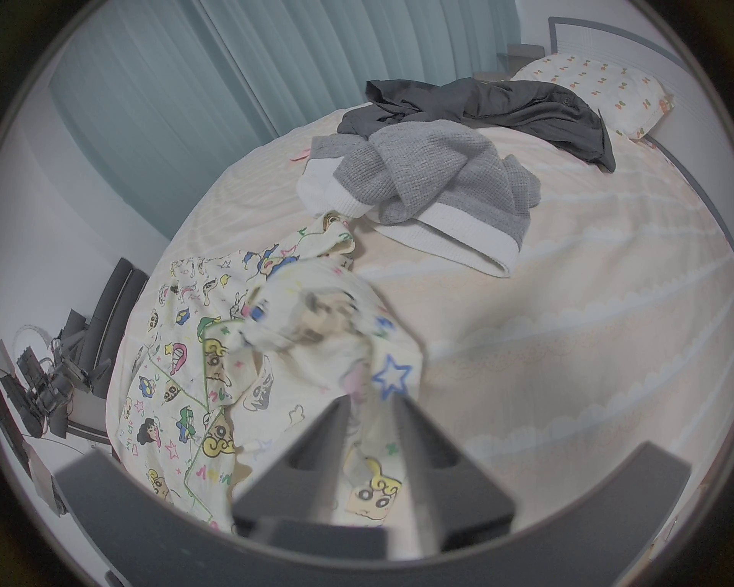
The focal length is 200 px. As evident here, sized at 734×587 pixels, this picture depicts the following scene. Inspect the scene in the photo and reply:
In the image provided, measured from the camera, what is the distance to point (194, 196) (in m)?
1.252

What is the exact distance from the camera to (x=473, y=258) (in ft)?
0.501

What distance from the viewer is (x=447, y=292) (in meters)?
0.152

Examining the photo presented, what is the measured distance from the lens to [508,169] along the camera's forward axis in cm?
14.2

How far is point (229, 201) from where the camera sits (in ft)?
1.604

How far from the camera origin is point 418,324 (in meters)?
0.147

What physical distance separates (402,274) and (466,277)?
0.055 m

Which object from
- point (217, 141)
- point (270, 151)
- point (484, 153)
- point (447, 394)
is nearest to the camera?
point (447, 394)

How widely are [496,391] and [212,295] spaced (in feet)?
1.186

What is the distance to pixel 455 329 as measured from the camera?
5.35 inches

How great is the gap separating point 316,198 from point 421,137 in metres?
0.155

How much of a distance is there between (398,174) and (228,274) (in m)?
0.281

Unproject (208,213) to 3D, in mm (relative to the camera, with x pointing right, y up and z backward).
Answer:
(-520, 262, -519)

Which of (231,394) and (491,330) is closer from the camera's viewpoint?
(491,330)

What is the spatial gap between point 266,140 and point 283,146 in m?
0.633

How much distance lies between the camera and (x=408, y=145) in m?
0.146

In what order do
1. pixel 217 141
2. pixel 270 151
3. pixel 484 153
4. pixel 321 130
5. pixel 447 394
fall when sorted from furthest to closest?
1. pixel 217 141
2. pixel 270 151
3. pixel 321 130
4. pixel 484 153
5. pixel 447 394

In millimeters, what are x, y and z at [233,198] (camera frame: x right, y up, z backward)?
(-392, 279, -483)

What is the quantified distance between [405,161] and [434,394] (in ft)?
0.596

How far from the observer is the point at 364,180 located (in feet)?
0.544

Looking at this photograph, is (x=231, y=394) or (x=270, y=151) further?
(x=270, y=151)

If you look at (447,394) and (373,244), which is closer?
(447,394)

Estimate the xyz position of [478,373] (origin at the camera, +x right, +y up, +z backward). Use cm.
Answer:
(7.5, -5.4, -11.7)
